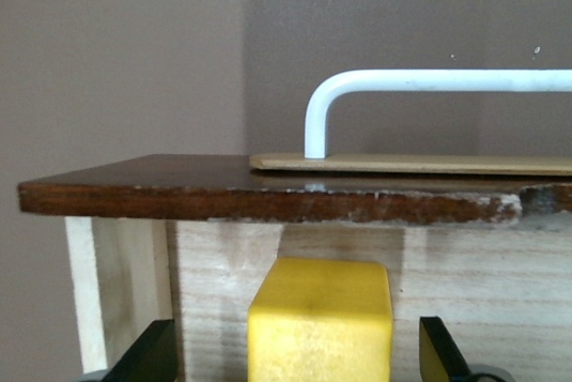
### Estimate the distance from the fingertips to the yellow block at <320, 345>. Spell it out.
Three centimetres.

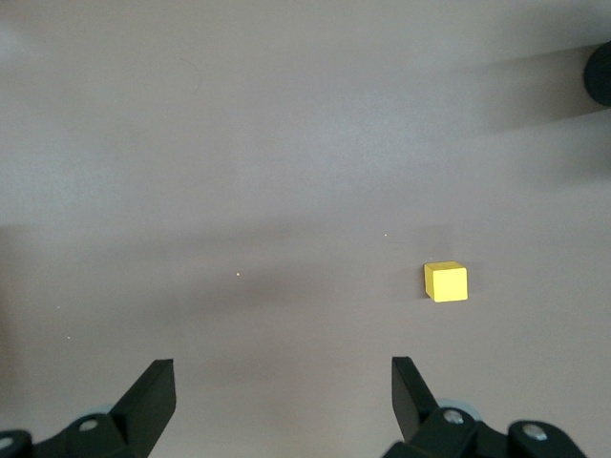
### Estimate the distance from the fingertips to the block. Spell it out.
Forty-four centimetres.

